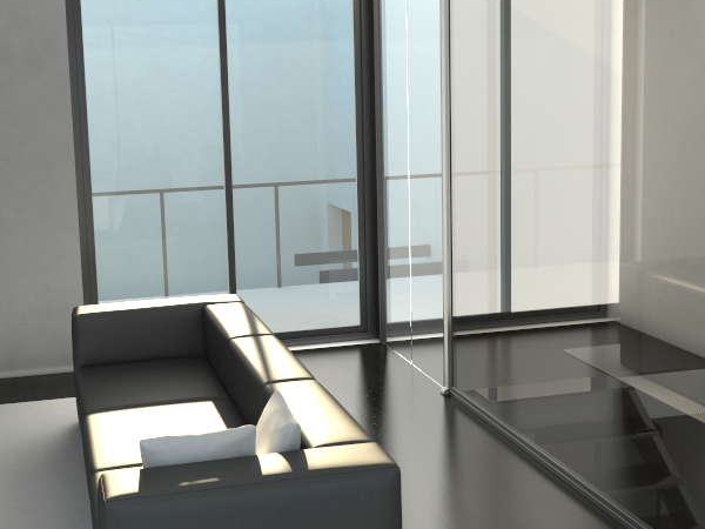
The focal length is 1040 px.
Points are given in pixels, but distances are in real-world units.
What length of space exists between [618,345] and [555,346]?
549 millimetres

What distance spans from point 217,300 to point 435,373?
1.50 metres

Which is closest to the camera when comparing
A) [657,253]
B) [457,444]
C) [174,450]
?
[174,450]

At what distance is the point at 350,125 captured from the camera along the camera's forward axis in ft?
23.3

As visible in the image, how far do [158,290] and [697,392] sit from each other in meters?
3.98

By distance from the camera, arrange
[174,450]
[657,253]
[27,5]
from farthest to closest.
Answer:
[27,5], [657,253], [174,450]

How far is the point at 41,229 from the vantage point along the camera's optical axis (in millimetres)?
6489

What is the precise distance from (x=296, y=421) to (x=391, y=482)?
0.38 meters

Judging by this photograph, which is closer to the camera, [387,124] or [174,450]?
[174,450]

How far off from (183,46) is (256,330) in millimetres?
2531

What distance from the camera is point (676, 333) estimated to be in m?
3.89

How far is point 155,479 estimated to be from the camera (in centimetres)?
312

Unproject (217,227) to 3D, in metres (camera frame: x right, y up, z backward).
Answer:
(-0.90, 0.25, -6.92)

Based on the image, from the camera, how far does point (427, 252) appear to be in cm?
630

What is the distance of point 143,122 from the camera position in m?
6.66

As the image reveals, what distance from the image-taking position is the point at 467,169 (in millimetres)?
5604

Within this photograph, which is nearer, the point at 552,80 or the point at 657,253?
the point at 657,253

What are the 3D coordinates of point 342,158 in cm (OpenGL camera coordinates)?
(-7, 73, -712)

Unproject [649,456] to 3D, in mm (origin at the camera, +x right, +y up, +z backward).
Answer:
(1138, -738, -4131)

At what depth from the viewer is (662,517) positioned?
408 centimetres

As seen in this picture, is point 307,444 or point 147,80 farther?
point 147,80

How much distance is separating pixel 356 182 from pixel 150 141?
1442 mm

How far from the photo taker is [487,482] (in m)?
4.81
